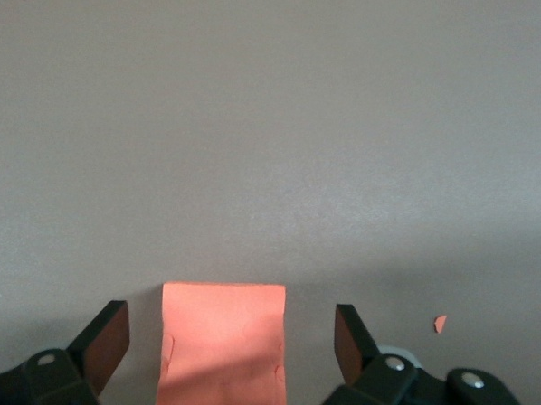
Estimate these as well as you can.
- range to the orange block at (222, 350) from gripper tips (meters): 0.012
